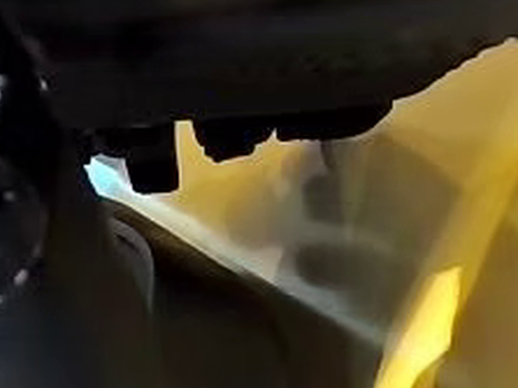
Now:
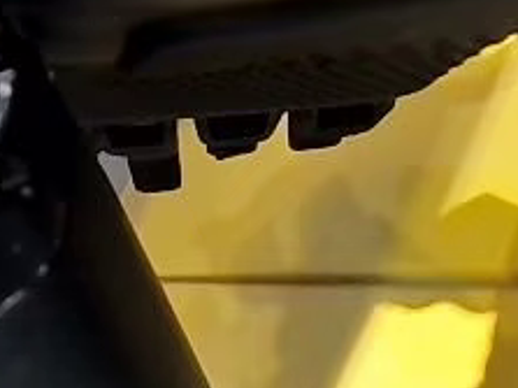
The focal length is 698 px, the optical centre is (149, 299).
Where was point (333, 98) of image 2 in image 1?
on the gripper
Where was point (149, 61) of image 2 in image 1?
on the gripper
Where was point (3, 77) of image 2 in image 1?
on the gripper
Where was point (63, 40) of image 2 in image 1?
on the gripper
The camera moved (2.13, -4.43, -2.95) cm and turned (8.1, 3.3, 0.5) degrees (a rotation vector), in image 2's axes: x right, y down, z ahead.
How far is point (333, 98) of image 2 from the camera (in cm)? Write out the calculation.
Same point in image 1: it moves with the camera, so can't triangulate
Depth ≈ 7.4 cm
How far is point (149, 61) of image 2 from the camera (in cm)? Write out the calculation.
Same point in image 1: it moves with the camera, so can't triangulate
Depth ≈ 6.2 cm
